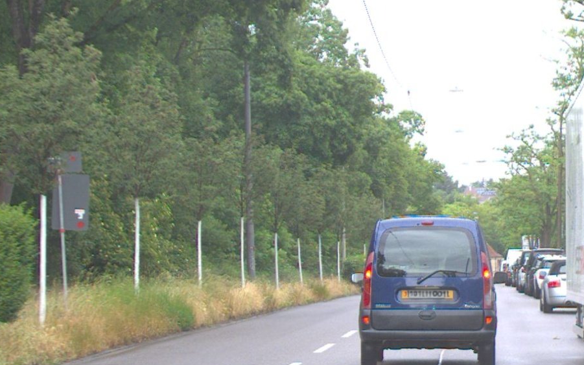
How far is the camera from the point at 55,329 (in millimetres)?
32666

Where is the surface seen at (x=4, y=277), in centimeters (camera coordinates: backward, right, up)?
(-2686, -344, -113)

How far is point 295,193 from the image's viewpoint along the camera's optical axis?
69.1 meters

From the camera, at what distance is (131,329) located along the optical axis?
3509 cm

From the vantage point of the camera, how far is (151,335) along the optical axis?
3630 cm

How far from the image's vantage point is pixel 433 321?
82.5 feet

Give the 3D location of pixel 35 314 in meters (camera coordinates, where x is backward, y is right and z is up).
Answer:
(-28.21, -3.24, -1.66)

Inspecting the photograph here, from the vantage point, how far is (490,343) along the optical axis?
25368mm

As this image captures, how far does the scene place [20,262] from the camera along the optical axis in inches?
1080

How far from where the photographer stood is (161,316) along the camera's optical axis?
37.9 meters

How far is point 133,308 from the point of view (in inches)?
1428
